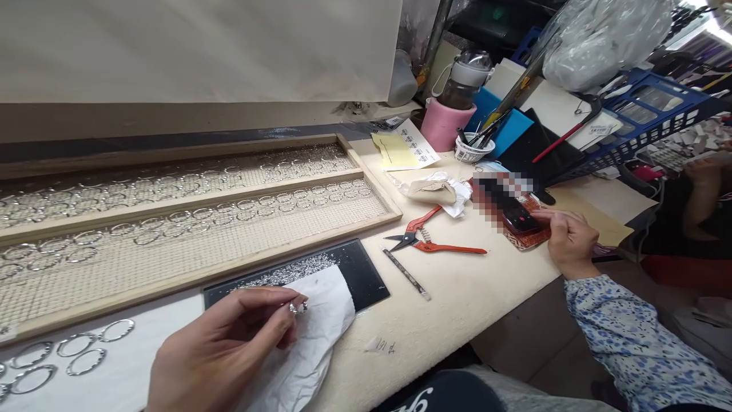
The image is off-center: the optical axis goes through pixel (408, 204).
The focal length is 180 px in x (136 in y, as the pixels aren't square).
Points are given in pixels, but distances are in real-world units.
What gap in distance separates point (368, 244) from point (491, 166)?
1.207ft

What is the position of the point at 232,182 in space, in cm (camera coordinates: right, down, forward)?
(-27.6, -4.6, 28.4)

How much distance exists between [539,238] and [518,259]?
0.073m

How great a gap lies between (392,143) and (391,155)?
0.057m

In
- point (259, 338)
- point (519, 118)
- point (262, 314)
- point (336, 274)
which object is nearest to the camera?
point (259, 338)

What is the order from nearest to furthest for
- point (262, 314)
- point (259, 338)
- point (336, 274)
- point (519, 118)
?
point (259, 338) < point (262, 314) < point (336, 274) < point (519, 118)

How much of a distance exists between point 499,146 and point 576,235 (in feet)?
0.964

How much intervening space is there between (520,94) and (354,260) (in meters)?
0.482

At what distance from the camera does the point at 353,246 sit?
260mm

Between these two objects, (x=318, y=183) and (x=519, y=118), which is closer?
(x=318, y=183)

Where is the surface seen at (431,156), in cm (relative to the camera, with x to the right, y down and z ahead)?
(5.3, -14.5, 40.6)

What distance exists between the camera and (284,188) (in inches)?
11.11

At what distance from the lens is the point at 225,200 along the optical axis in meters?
0.261

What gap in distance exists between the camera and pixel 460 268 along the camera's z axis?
274 mm

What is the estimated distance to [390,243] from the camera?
0.274m

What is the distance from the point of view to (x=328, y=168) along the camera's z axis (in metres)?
0.341

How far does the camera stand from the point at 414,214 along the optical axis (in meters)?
0.316

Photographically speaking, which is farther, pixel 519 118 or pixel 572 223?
pixel 519 118

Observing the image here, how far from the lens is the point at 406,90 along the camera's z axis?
50.2 centimetres

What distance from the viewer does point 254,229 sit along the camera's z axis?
249mm

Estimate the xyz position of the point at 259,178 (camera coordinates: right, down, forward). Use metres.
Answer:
(-0.245, -0.058, 0.299)

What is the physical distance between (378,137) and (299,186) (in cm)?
25.2

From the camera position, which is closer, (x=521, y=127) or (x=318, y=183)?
(x=318, y=183)
